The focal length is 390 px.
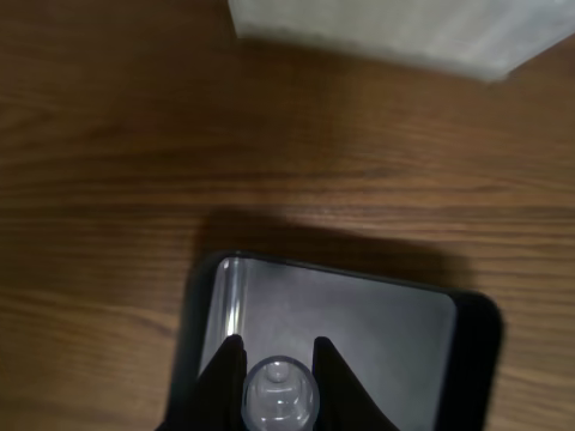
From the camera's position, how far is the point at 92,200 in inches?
10.33

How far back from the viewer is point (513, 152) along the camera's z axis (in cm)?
27.0

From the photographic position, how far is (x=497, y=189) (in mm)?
270

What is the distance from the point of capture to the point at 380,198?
0.267 m

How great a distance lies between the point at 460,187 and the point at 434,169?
22mm

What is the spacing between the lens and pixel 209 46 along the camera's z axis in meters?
0.265

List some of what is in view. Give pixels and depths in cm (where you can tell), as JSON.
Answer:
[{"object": "clear test tube", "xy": [277, 395]}, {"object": "black tray", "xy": [370, 348], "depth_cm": 26.5}, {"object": "white rack", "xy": [418, 30], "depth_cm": 23.6}]

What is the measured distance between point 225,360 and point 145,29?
257 millimetres

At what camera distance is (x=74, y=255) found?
26.2 centimetres

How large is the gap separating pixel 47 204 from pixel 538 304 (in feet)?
1.137

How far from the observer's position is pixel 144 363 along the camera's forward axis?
0.864 feet

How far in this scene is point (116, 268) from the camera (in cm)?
26.3

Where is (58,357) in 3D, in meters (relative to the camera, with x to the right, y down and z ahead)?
(-0.158, 0.098, 0.262)

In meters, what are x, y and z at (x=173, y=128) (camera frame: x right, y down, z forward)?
(-0.078, -0.060, 0.264)

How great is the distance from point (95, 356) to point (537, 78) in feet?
1.185
